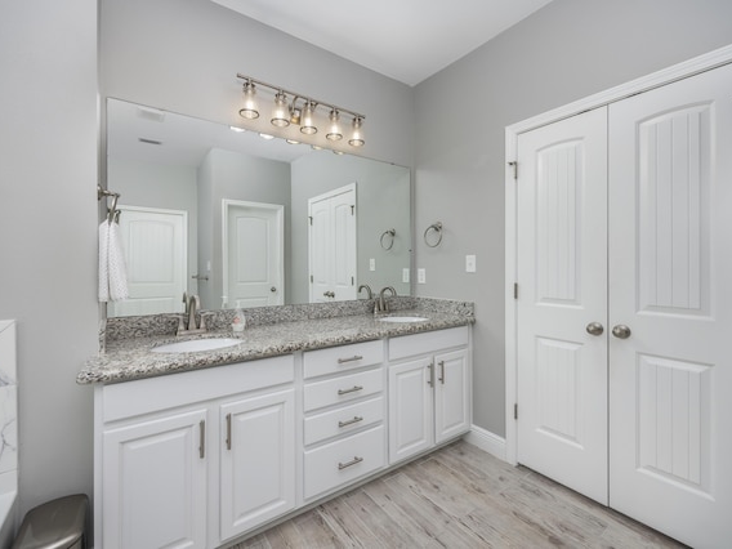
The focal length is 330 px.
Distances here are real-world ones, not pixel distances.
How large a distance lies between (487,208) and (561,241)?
1.73 ft

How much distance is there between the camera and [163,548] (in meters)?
1.23

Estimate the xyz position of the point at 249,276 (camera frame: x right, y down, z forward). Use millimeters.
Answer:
(-744, 12, 2065)

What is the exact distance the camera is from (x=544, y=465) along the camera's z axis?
2.00 meters

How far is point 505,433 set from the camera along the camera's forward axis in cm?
219

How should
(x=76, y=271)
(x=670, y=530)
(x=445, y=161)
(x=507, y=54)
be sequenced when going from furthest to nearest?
(x=445, y=161)
(x=507, y=54)
(x=670, y=530)
(x=76, y=271)

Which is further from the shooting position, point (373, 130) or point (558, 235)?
point (373, 130)

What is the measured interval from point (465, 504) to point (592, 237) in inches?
61.4

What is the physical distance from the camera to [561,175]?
1.91m

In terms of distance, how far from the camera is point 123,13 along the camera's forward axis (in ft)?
5.21

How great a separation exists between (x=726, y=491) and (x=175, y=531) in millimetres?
2228

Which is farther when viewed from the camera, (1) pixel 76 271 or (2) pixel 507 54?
(2) pixel 507 54

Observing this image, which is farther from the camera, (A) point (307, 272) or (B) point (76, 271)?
(A) point (307, 272)

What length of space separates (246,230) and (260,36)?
119 centimetres

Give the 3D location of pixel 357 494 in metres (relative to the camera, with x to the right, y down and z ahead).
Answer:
(-0.05, 1.22, 1.83)

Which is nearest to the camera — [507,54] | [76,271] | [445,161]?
[76,271]

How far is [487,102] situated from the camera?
2288mm

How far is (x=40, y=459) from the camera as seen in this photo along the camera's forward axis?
124cm

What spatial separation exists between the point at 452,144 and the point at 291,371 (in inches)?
78.8

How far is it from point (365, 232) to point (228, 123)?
47.3 inches

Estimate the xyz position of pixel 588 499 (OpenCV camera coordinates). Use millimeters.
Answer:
(1190, 1209, 1821)

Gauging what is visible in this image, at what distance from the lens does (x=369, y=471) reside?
1.83 m

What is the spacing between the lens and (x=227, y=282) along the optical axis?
1.96 metres
